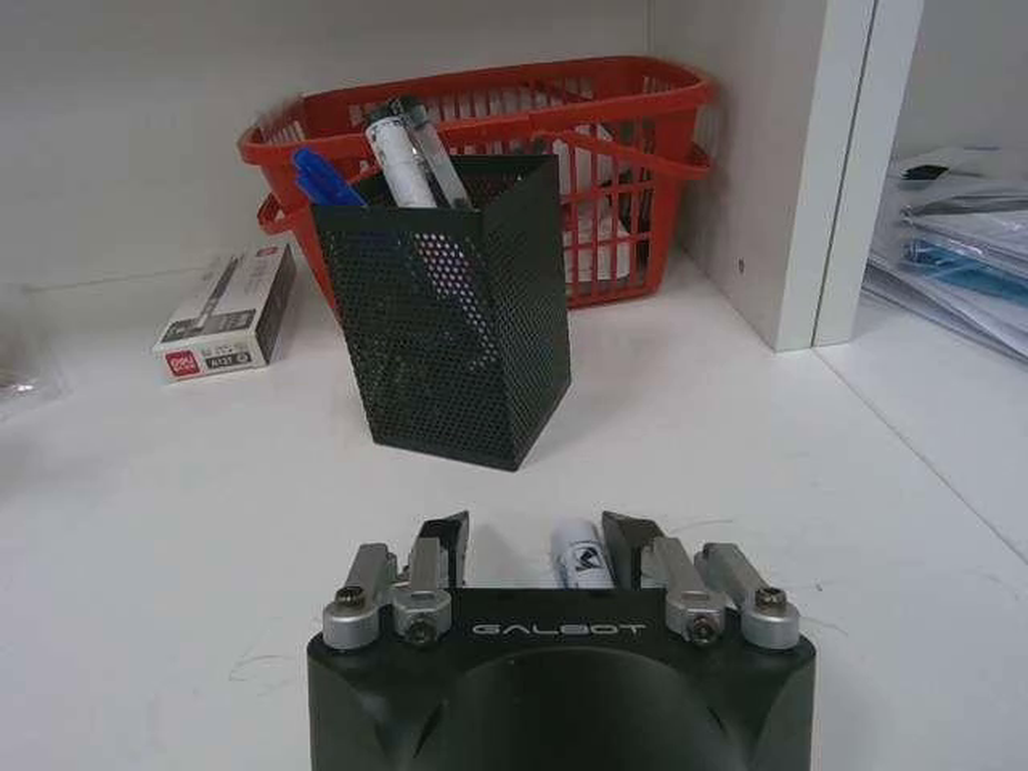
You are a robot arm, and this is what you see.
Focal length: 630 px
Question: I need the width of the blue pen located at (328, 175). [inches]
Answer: approx. 0.6 in

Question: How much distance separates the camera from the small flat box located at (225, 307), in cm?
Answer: approx. 37.6 cm

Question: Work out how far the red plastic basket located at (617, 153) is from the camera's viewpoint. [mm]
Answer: approx. 302 mm

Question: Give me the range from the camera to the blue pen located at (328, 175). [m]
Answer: approx. 0.221 m

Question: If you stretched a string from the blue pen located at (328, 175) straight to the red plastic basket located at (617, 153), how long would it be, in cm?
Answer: approx. 14.7 cm

